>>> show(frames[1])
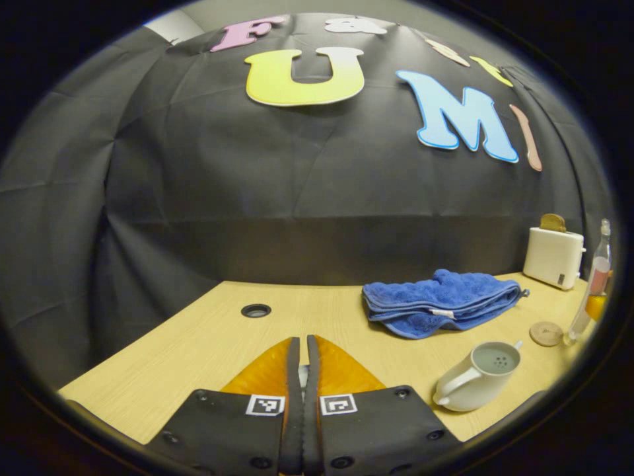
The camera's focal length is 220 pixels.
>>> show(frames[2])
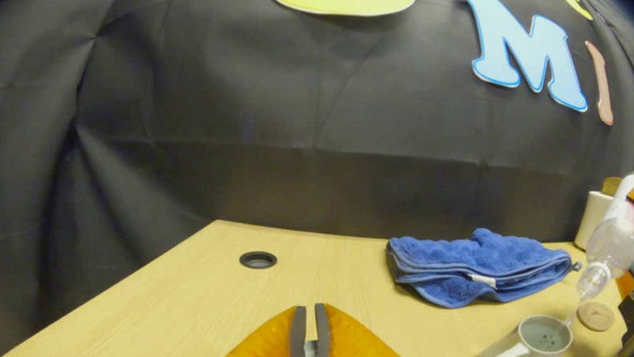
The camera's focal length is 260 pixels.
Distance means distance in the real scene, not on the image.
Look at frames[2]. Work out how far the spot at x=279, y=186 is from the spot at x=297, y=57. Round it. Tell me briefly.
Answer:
It's about 28 centimeters.
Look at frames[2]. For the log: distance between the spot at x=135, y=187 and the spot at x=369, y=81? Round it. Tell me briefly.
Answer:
That's roughly 54 centimeters.
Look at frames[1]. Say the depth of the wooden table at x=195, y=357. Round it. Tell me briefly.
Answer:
Approximately 20 centimeters.
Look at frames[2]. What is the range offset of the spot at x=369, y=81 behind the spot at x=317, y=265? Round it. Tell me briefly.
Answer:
by 6 centimeters
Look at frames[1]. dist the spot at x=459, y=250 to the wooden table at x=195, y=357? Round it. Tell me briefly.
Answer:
~60 centimeters
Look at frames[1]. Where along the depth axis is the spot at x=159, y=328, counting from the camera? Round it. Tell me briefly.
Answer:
Around 24 centimeters.
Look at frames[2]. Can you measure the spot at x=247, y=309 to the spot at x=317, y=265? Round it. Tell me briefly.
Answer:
Just about 16 centimeters.
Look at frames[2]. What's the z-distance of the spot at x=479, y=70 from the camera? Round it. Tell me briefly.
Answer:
Depth: 41 centimeters.
